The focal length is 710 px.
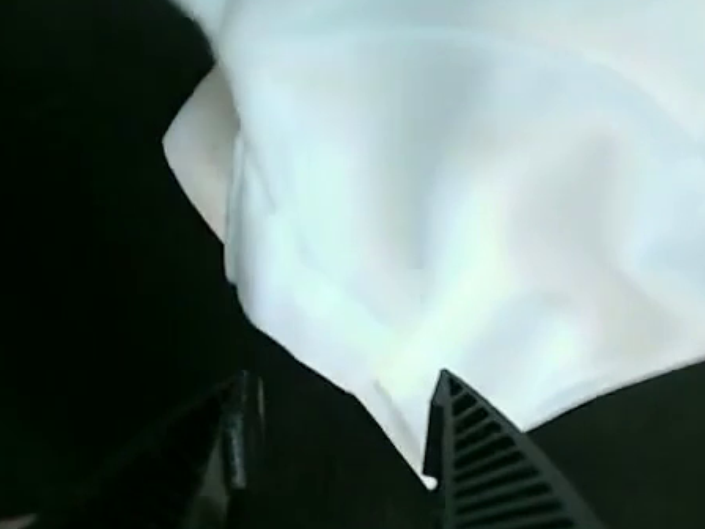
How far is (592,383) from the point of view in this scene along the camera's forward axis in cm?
18.1

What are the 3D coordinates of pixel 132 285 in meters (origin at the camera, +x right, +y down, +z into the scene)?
(-0.053, 0.005, 0.167)

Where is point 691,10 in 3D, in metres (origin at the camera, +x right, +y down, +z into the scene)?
(0.064, -0.048, 0.141)

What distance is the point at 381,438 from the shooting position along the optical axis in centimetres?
19.0

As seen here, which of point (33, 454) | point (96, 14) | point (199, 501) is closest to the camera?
point (199, 501)

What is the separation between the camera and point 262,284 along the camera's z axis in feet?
0.549

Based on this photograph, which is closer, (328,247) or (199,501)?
(199,501)

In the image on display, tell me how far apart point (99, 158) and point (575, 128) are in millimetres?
101

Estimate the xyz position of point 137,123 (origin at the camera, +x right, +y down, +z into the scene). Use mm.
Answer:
(-45, -30, 149)

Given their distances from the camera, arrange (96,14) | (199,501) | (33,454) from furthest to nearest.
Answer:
(33,454), (96,14), (199,501)

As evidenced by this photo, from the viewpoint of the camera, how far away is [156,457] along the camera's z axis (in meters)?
0.105

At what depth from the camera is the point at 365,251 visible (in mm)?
164

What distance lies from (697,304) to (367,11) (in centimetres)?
10.2

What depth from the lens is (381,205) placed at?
0.522 feet

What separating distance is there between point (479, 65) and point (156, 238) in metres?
0.079

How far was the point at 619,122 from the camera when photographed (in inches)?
5.96

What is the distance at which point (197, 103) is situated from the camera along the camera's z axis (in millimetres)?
148

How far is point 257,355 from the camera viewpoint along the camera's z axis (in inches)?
6.95

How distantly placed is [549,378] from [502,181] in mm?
55

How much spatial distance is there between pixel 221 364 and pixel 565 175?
9.3cm

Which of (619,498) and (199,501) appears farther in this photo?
(619,498)

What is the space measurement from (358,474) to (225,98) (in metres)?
0.108
